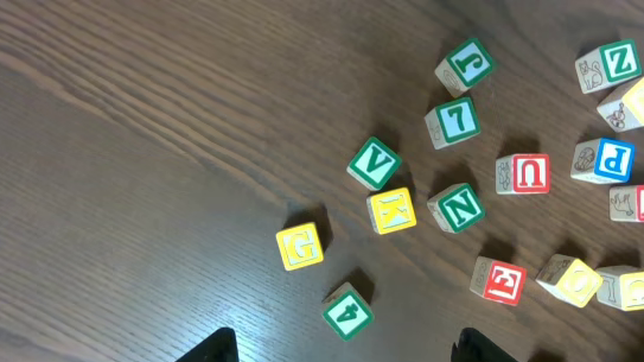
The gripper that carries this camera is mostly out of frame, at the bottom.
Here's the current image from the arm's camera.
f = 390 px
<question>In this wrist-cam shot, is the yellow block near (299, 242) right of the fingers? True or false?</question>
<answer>False</answer>
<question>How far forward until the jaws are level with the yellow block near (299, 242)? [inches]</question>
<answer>7.1</answer>
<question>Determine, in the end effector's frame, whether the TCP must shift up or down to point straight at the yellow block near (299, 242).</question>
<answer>down</answer>
